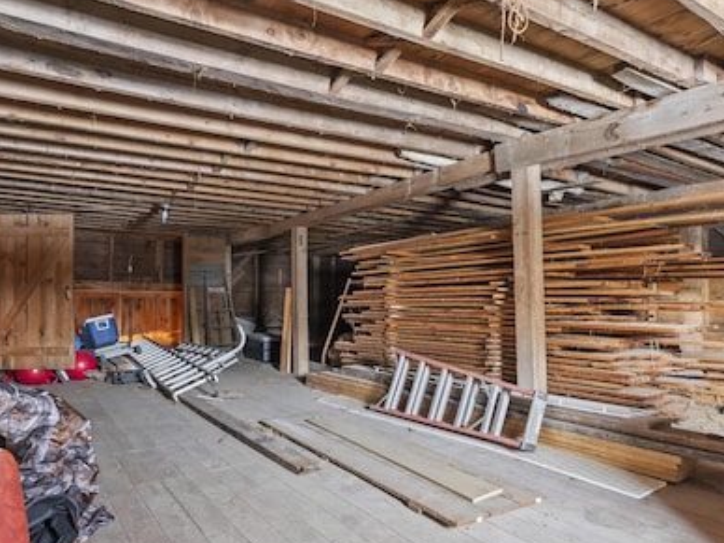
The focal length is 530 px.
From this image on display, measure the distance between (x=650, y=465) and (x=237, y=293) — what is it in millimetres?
10035

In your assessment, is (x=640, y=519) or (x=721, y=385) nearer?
(x=640, y=519)

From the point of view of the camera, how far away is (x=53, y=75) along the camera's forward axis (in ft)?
10.6

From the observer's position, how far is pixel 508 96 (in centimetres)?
357

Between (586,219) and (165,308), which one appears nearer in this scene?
(586,219)

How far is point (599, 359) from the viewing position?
4003 mm

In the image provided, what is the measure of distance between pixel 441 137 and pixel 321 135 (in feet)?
3.34

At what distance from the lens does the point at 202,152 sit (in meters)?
4.92

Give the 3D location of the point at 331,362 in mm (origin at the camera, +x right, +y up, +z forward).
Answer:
(-495, -1568, 8986)

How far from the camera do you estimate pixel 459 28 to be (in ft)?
9.23

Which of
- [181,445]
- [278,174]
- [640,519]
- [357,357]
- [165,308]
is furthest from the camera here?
[165,308]

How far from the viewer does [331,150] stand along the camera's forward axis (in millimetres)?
4619

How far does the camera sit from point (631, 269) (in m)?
4.03

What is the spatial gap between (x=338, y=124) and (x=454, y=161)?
1323mm

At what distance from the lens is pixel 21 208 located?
315 inches

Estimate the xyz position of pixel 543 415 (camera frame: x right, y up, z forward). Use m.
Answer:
(1.37, -1.08, 3.85)

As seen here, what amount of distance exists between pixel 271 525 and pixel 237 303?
382 inches

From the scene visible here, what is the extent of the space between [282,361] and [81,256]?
4.82 m

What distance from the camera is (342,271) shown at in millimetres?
12217

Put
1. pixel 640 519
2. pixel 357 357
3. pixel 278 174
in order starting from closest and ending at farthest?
pixel 640 519, pixel 278 174, pixel 357 357

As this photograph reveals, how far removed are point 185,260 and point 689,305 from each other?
28.9 ft

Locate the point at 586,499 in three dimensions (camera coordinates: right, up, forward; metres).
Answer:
(1.26, -1.28, 2.82)
